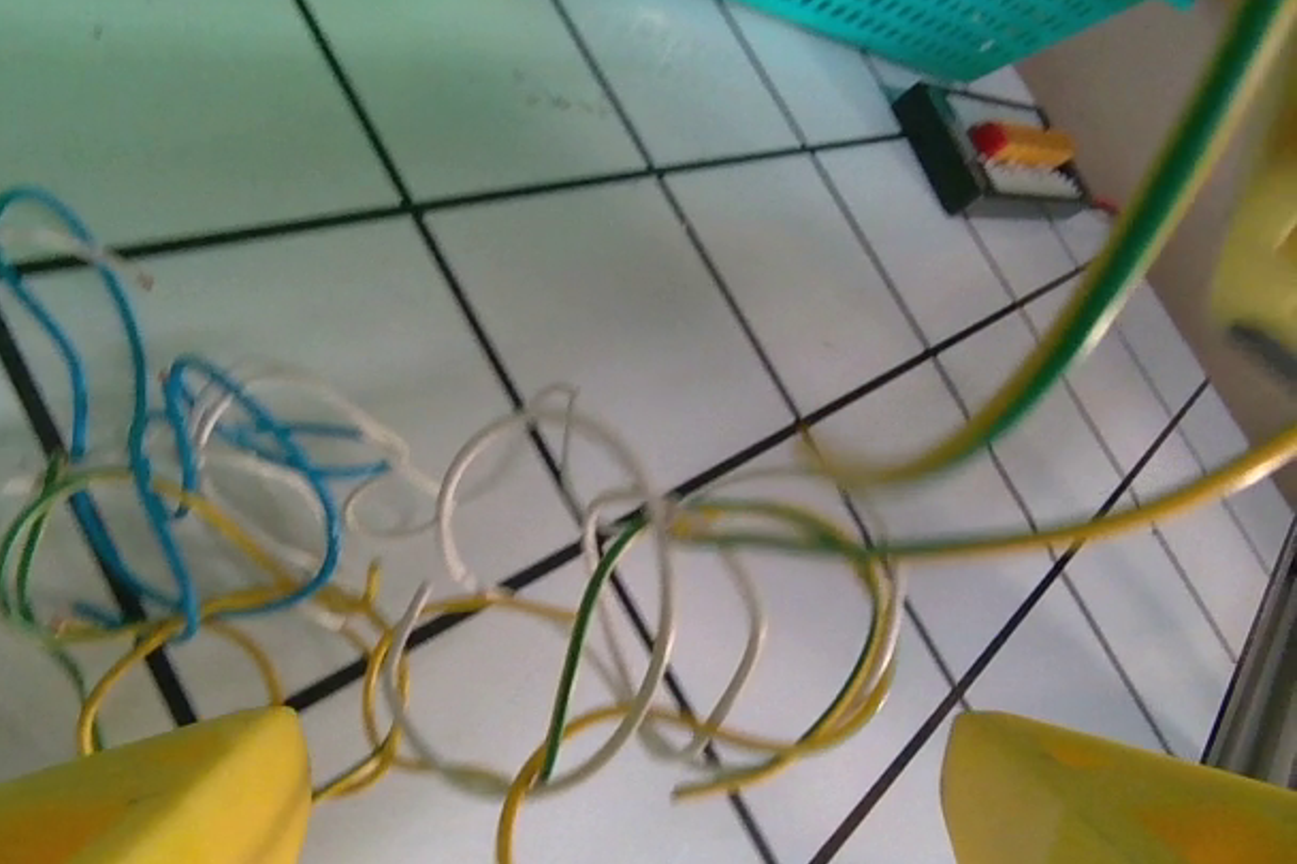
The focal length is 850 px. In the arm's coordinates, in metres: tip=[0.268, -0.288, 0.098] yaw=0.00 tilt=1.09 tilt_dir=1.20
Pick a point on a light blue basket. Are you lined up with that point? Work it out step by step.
Light blue basket: pixel (943, 3)
Where the gripper would land if lowered vertically: (352, 819)
Offset right in the picture ≈ 0.202 m
Offset up in the picture ≈ 0.348 m
Picture right, in the arm's axes = (cos(yaw), sin(yaw)) = (cos(0.00), sin(0.00)) = (1.000, 0.000)
Picture up, in the arm's axes = (-sin(yaw), cos(yaw)) = (0.000, 1.000)
Move = offset right × picture right + offset up × picture up = 0.202 × (1.000, 0.000) + 0.348 × (0.000, 1.000) = (0.202, 0.348) m
New position = tip + move = (0.268, -0.288) + (0.202, 0.348) = (0.470, 0.060) m
Length of the move = √(0.202² + 0.348²) = 0.402 m
Lined up (within 0.02 m)? 0.402 ≥ 0.02, so no
